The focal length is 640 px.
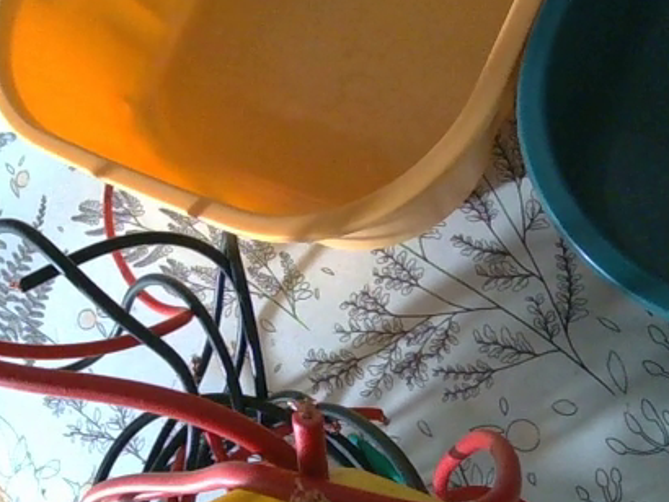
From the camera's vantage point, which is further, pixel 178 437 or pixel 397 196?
pixel 178 437

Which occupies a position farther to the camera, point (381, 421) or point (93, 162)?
point (381, 421)

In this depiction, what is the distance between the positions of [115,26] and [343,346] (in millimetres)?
144

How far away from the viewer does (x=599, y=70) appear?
0.573 feet

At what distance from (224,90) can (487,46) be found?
0.10 metres

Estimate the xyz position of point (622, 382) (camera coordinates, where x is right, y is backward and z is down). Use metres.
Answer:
(0.078, -0.175, 0.036)

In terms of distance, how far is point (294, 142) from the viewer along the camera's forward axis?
0.731 feet

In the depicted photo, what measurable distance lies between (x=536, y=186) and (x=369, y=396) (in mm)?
94

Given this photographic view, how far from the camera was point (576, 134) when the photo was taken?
17.5 centimetres

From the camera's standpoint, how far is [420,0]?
21.8 cm

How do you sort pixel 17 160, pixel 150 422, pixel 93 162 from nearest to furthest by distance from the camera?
pixel 93 162
pixel 150 422
pixel 17 160

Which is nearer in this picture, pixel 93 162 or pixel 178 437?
pixel 93 162

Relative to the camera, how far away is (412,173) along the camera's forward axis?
5.42 inches

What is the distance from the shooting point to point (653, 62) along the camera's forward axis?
186 millimetres

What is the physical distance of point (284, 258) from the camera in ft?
0.71

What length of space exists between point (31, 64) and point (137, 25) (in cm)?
5.2

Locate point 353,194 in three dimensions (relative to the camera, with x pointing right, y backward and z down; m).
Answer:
(0.006, -0.211, -0.018)

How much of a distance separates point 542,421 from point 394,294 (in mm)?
57

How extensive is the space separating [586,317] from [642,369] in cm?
2.0

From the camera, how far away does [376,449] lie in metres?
0.18

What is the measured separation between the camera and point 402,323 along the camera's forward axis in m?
0.20

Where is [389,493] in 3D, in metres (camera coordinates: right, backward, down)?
(0.007, -0.081, 0.031)

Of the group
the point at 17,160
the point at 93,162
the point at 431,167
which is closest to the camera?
the point at 431,167
